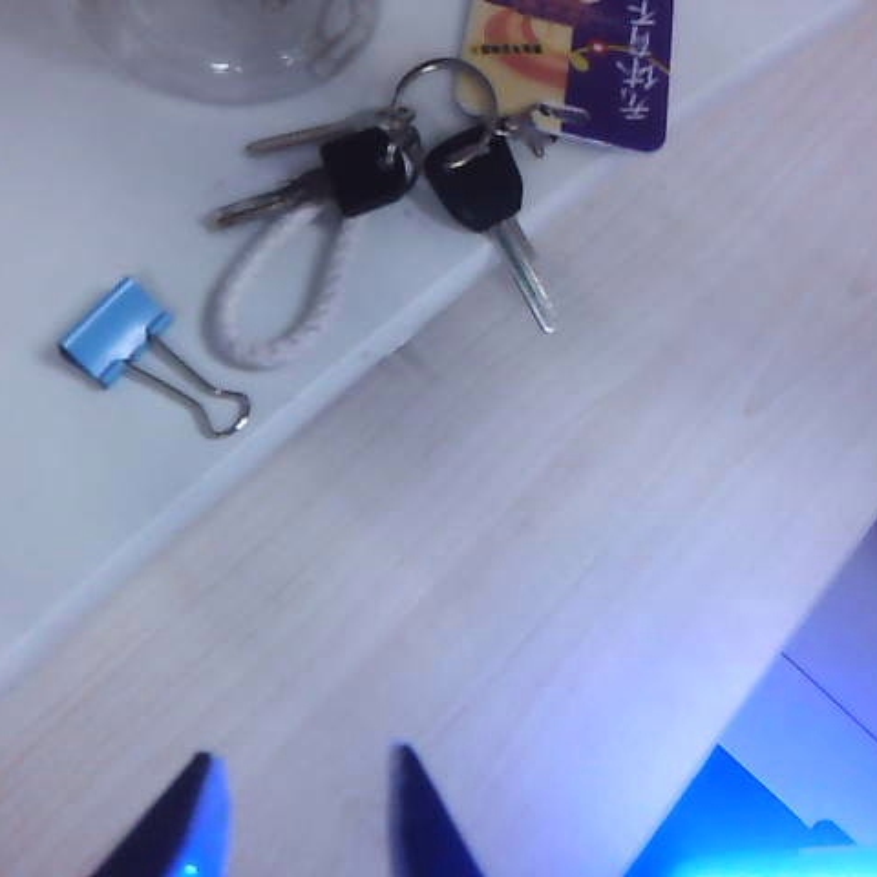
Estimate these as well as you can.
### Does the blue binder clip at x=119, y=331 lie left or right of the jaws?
left

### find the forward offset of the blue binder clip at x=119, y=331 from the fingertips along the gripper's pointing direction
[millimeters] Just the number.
132

